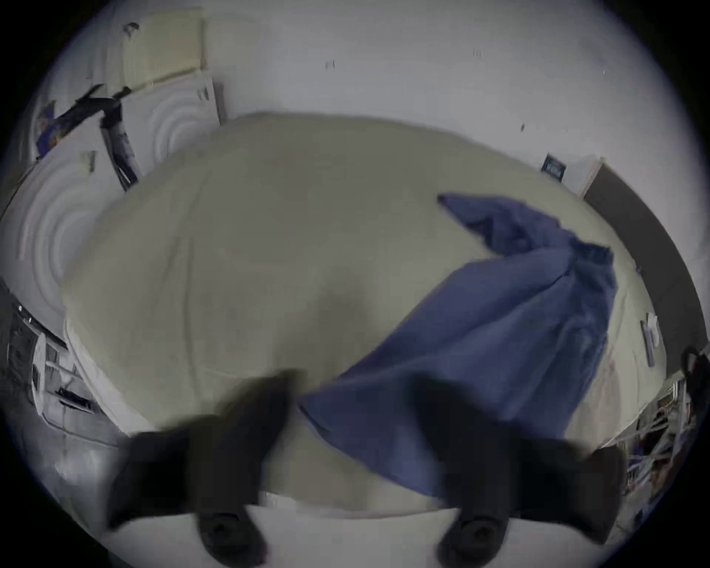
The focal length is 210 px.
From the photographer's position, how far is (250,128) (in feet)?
1.668

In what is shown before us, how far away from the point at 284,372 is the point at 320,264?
0.356 feet

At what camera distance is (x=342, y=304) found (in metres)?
0.186

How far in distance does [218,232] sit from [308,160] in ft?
0.740

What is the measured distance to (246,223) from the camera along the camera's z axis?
0.237m

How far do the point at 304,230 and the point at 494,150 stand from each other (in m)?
1.004

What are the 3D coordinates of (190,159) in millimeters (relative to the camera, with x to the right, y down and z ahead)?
(-430, -326, 369)

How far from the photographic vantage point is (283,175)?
30.8cm

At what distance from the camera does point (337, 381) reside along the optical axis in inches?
5.80

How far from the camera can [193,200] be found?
0.873 ft

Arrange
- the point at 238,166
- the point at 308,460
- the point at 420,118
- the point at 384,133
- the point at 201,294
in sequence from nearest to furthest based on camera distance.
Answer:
the point at 308,460 → the point at 201,294 → the point at 238,166 → the point at 384,133 → the point at 420,118

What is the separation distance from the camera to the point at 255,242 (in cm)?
21.9

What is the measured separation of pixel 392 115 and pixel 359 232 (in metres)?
0.927

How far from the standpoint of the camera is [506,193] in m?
0.375

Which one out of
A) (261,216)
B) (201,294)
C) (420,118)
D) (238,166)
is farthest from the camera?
(420,118)

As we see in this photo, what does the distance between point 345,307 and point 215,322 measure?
123 mm

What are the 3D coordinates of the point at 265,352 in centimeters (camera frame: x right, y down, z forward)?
(-7.3, 5.5, 15.5)

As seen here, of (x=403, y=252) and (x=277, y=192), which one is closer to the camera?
(x=403, y=252)

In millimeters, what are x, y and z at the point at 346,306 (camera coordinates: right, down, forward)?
(-8, 19, 184)

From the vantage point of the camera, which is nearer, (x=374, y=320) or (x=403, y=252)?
(x=374, y=320)

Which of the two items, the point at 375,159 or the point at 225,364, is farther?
the point at 375,159

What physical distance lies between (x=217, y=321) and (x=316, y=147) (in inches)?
15.94

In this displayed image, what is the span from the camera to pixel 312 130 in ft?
1.579
